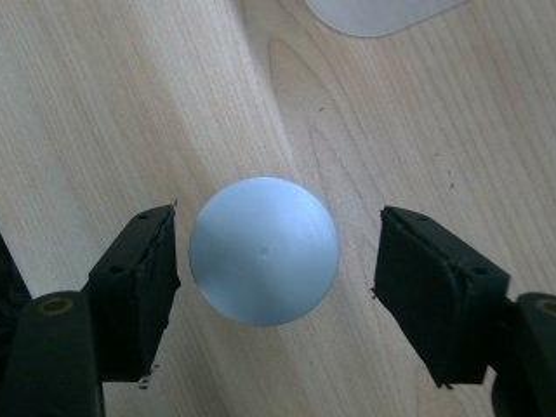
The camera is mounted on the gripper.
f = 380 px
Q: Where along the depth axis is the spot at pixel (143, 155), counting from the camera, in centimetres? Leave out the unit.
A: 14.8
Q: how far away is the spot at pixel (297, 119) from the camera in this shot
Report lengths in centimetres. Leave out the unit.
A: 15.3
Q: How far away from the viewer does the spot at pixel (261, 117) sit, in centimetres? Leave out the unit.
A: 15.1
